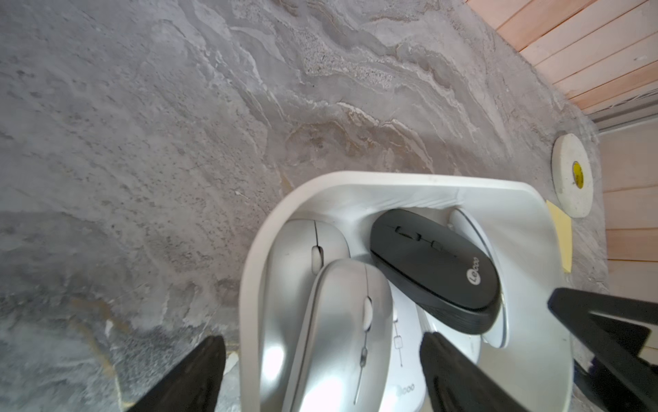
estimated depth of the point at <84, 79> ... 0.117m
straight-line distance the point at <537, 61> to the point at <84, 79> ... 0.524m
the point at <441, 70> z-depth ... 0.246m
